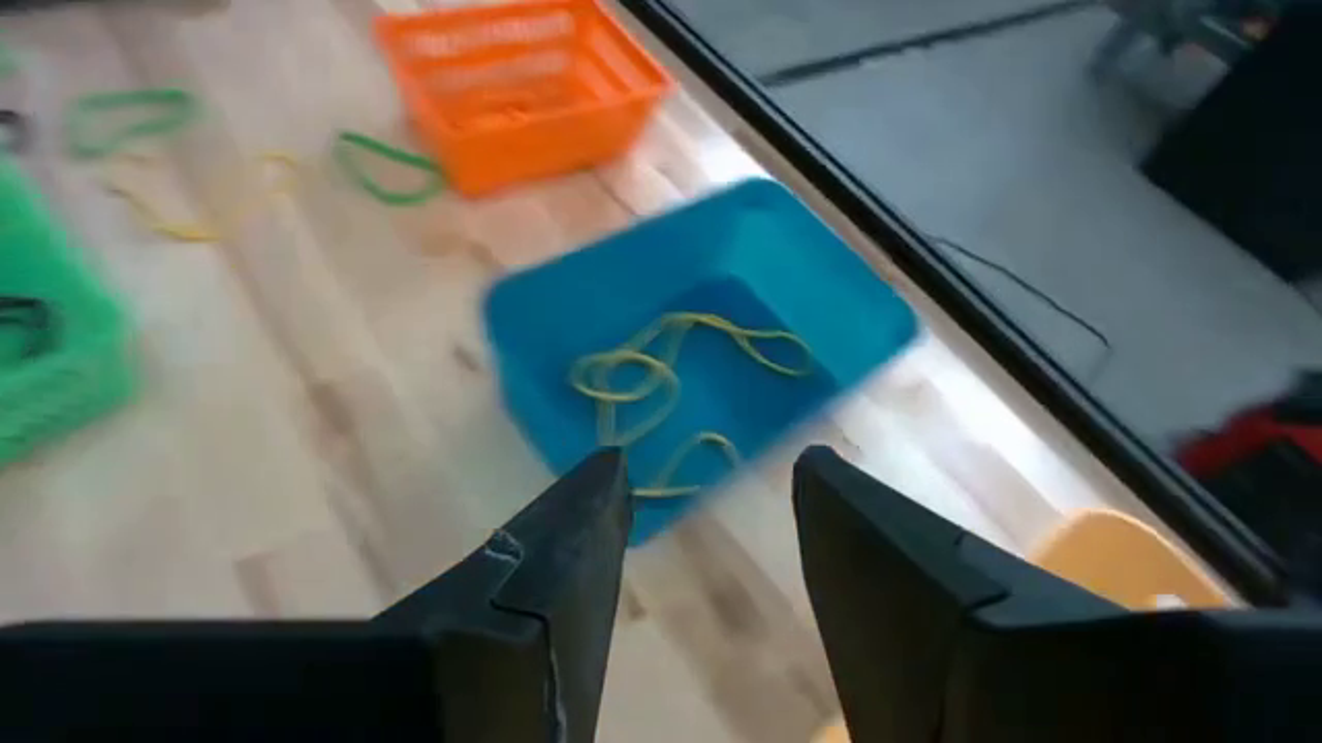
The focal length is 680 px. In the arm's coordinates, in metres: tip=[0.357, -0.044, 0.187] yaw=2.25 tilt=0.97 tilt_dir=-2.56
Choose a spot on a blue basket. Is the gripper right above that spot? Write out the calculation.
Blue basket: at (740, 259)
Going straight down, the gripper lands at: (607, 687)
Error right in the picture: about 0.066 m
Error up in the picture: about 0.231 m
Picture right, in the arm's axes = (cos(yaw), sin(yaw)) = (cos(2.25), sin(2.25)) = (-0.628, 0.778)
Picture up, in the arm's axes = (-sin(yaw), cos(yaw)) = (-0.778, -0.628)
Move = error right * picture right + error up * picture up = 0.066 * (-0.628, 0.778) + 0.231 * (-0.778, -0.628) = (-0.221, -0.094) m
Target = tip + move = (0.357, -0.044) + (-0.221, -0.094) = (0.136, -0.138) m
Distance to move = sqrt((-0.221)^2 + (-0.094)^2) = 0.240 m
Lined up (within 0.02 m)? 0.240 >= 0.02, so no
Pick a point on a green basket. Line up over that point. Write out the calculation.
Green basket: at (63, 389)
Going straight down, the gripper lands at: (607, 687)
Error right in the picture: about -0.224 m
Error up in the picture: about 0.092 m
Picture right, in the arm's axes = (cos(yaw), sin(yaw)) = (cos(2.25), sin(2.25)) = (-0.628, 0.778)
Picture up, in the arm's axes = (-sin(yaw), cos(yaw)) = (-0.778, -0.628)
Move = error right * picture right + error up * picture up = -0.224 * (-0.628, 0.778) + 0.092 * (-0.778, -0.628) = (0.069, -0.232) m
Target = tip + move = (0.357, -0.044) + (0.069, -0.232) = (0.426, -0.276) m
Distance to move = sqrt(0.069^2 + (-0.232)^2) = 0.242 m
Lined up before moving (within 0.02 m)? 0.242 >= 0.02, so no
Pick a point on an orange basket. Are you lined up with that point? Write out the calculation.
Orange basket: at (529, 81)
Going straight down, the gripper lands at: (607, 687)
Error right in the picture: about -0.075 m
Error up in the picture: about 0.380 m
Picture right, in the arm's axes = (cos(yaw), sin(yaw)) = (cos(2.25), sin(2.25)) = (-0.628, 0.778)
Picture up, in the arm's axes = (-sin(yaw), cos(yaw)) = (-0.778, -0.628)
Move = error right * picture right + error up * picture up = -0.075 * (-0.628, 0.778) + 0.380 * (-0.778, -0.628) = (-0.249, -0.297) m
Target = tip + move = (0.357, -0.044) + (-0.249, -0.297) = (0.108, -0.341) m
Distance to move = sqrt((-0.249)^2 + (-0.297)^2) = 0.388 m
Lined up (within 0.02 m)? 0.388 >= 0.02, so no
